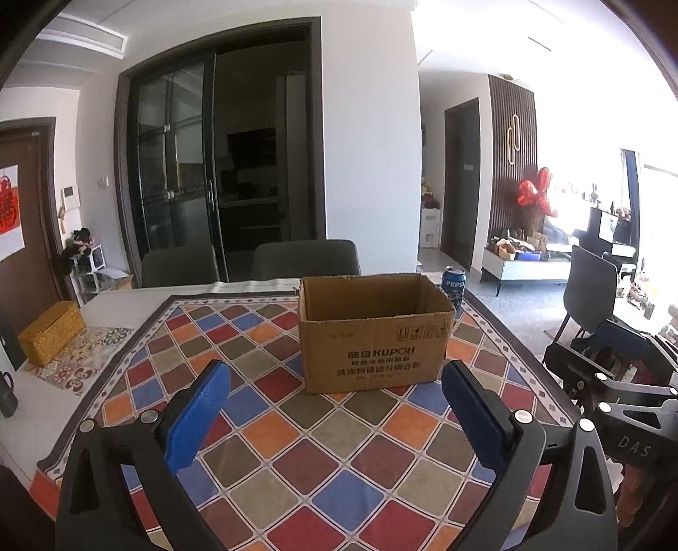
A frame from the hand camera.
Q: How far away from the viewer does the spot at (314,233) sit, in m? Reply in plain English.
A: The spot at (314,233) is at a depth of 1.612 m.
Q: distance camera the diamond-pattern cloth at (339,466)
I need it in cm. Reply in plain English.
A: Along the camera's viewing axis, the diamond-pattern cloth at (339,466) is 28.8 cm out.
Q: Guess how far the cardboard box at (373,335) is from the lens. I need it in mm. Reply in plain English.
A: The camera sees the cardboard box at (373,335) at a depth of 360 mm.
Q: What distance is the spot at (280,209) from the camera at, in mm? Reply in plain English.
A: The spot at (280,209) sits 1782 mm from the camera.
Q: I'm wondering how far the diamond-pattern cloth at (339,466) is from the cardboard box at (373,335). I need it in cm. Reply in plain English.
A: distance from the cardboard box at (373,335) to the diamond-pattern cloth at (339,466) is roughly 19.2 cm
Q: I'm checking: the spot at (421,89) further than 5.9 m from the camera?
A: nope
